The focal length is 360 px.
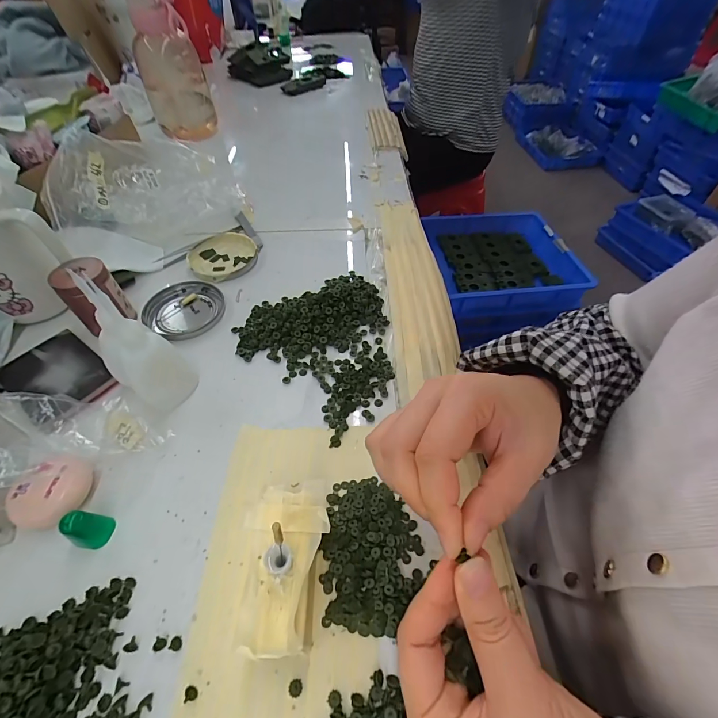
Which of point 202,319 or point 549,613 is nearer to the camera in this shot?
point 549,613

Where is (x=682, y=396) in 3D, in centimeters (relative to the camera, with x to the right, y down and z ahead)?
(18.2, 2.1, 20.1)

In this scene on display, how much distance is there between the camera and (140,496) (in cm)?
25.4

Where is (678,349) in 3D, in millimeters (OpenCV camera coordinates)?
(189, -6, 211)

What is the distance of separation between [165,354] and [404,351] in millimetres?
201

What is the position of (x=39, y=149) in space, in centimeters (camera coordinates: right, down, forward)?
(-37.7, -24.7, 42.2)

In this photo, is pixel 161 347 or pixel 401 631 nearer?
pixel 401 631

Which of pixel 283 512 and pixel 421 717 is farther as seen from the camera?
pixel 283 512

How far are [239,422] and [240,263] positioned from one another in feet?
0.71

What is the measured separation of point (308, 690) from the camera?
0.632 ft

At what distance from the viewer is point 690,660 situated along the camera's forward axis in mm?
163

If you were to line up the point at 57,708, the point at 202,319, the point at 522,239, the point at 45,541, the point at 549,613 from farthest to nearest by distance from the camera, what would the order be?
the point at 522,239
the point at 202,319
the point at 549,613
the point at 45,541
the point at 57,708

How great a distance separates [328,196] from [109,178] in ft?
2.27

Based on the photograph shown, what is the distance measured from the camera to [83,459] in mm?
258

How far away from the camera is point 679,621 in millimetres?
171

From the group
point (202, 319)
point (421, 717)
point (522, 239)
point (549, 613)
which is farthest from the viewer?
point (522, 239)

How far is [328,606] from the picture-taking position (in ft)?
0.70

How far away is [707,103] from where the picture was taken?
1.50m

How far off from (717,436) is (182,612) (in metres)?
0.31

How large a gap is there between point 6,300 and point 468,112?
131.2cm

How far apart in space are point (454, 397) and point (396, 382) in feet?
0.46

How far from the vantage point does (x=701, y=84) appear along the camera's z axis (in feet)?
4.91

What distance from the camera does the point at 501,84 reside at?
114.3 cm
